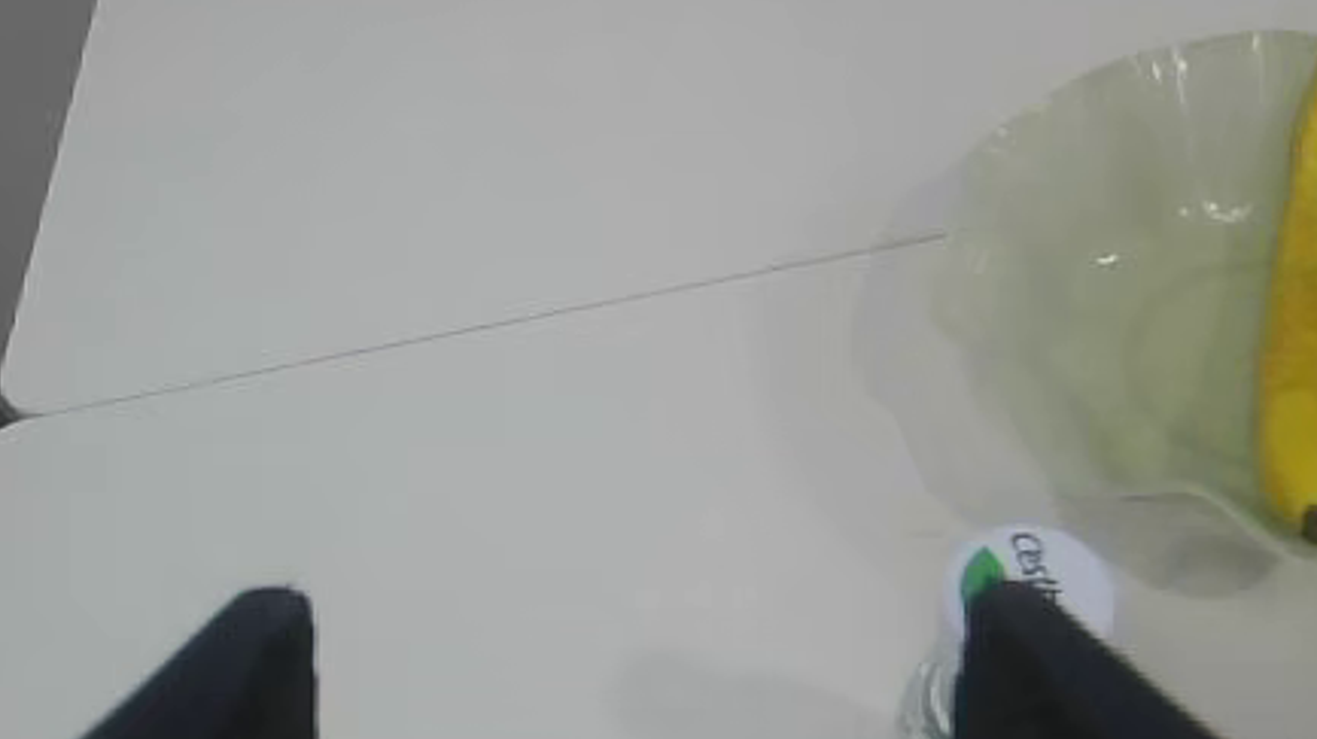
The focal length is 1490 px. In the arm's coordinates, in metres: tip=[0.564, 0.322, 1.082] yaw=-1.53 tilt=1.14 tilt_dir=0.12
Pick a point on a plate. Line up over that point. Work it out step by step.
Plate: at (1090, 317)
Going straight down, the gripper lands: below the picture
Error right in the picture ≈ 0.117 m
Error up in the picture ≈ 0.297 m
Picture right, in the arm's axes = (cos(yaw), sin(yaw)) = (cos(-1.53), sin(-1.53)) = (0.041, -0.999)
Picture up, in the arm's axes = (-sin(yaw), cos(yaw)) = (0.999, 0.041)
Move = error right · picture right + error up · picture up = 0.117 · (0.041, -0.999) + 0.297 · (0.999, 0.041) = (0.301, -0.105) m
New position = tip + move = (0.564, 0.322) + (0.301, -0.105) = (0.865, 0.217) m
Distance to move = √(0.301² + (-0.105)²) = 0.319 m
Lined up already (within 0.02 m)? 0.319 ≥ 0.02, so no
